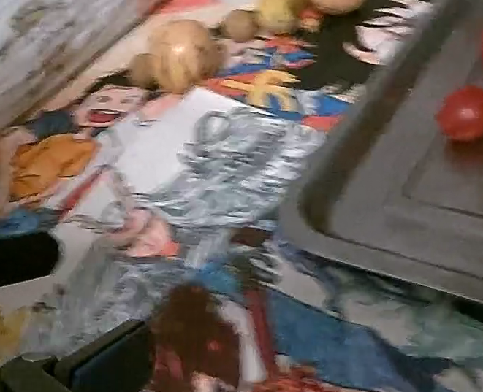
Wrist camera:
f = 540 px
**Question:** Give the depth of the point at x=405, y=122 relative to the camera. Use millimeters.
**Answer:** 295 millimeters

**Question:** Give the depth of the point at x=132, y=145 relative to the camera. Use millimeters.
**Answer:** 345 millimeters

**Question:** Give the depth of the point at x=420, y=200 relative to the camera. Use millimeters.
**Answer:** 253 millimeters

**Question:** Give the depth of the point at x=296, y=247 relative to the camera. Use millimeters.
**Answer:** 251 millimeters

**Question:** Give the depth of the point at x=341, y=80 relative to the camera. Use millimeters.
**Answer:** 347 millimeters

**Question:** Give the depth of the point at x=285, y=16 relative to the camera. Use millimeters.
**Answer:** 383 millimeters

